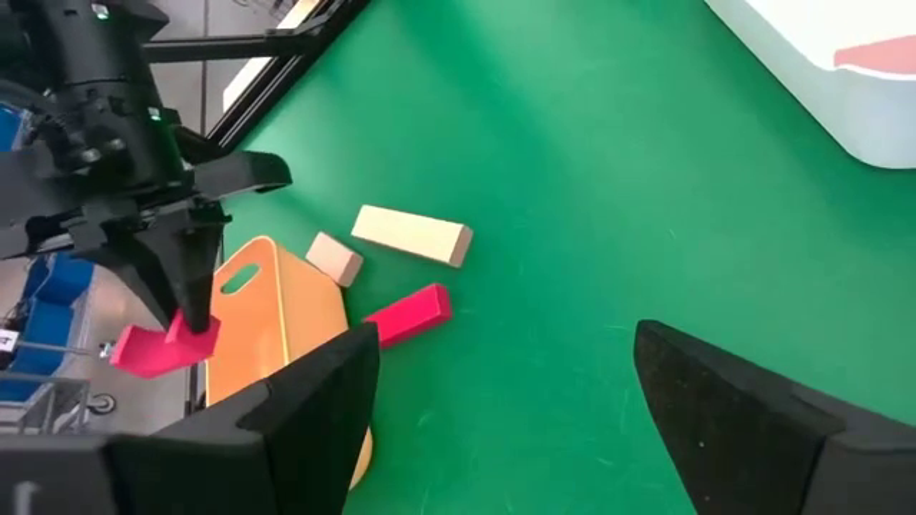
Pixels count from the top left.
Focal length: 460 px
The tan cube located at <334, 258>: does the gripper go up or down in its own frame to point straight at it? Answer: down
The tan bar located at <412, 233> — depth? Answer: approximately 35.4 centimeters
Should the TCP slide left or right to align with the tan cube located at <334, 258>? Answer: left
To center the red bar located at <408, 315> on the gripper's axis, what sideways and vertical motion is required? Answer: 4.8 centimeters left, 9.7 centimeters down
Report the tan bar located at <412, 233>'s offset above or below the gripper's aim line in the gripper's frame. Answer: 5.0 centimeters down
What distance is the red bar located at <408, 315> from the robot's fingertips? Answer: approximately 22.8 centimeters
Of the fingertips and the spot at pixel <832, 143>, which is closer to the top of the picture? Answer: the spot at pixel <832, 143>
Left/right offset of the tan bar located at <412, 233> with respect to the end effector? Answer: 4.7 centimeters left
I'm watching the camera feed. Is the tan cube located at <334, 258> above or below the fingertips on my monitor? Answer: above
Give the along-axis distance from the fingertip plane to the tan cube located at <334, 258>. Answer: approximately 28.2 centimeters
